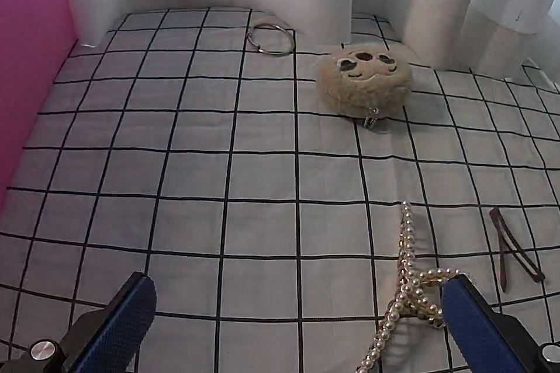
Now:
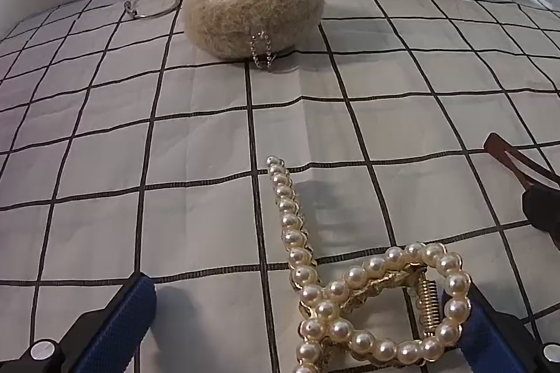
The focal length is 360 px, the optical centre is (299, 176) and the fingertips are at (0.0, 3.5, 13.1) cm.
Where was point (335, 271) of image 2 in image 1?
[418, 263]
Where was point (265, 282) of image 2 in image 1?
[373, 265]
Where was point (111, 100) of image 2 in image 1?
[258, 128]
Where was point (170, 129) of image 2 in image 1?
[310, 162]
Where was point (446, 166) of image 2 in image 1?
[467, 213]
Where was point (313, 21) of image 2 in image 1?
[403, 102]
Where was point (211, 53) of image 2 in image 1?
[334, 110]
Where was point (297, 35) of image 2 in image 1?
[393, 111]
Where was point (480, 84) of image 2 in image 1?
[496, 159]
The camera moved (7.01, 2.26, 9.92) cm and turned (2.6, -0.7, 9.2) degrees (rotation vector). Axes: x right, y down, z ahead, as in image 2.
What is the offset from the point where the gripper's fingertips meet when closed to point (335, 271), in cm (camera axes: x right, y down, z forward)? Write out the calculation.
Same point in image 1: (418, 263)
Lens distortion: too large to triangulate
Depth by eye ≈ 12.0 cm
Right of the camera = (x − centre x) × depth / focal length = (335 − 299) × 12.0 / 360 = 1.2 cm
Down from the camera = (y − centre y) × depth / focal length = (271 − 176) × 12.0 / 360 = 3.2 cm
Offset = (right, down, depth) − fingertips = (1.2, 3.2, 12.0) − (0.0, 3.5, 13.1) = (1.2, -0.3, -1.1) cm
If I closed now, would that point be between the fingertips? yes
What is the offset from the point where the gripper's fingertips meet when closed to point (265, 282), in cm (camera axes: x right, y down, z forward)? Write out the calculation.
Same point in image 1: (373, 265)
Lens distortion: small
Without the rotation = (373, 265) rotated by (-2.6, 0.7, -9.2) degrees = (393, 269)
Parallax in x = 393 − 265 = 128 px
Pixels from centre = 393 − 299 = 94 px
Depth = (focal length × move right − pixels from centre × move ahead) / parallax = (360 × 7.01 − 94 × 9.92) / 128 = (2523.6 − 932.48) / 128 = 1591.12 / 128 = 12.4 cm
Right of the camera ≈ -1.2 cm
Down from the camera ≈ 3.8 cm
Offset = (right, down, depth) − fingertips = (-1.2, 3.8, 12.4) − (0.0, 3.5, 13.1) = (-1.2, 0.3, -0.7) cm
If I closed now, would that point be between the fingertips? yes
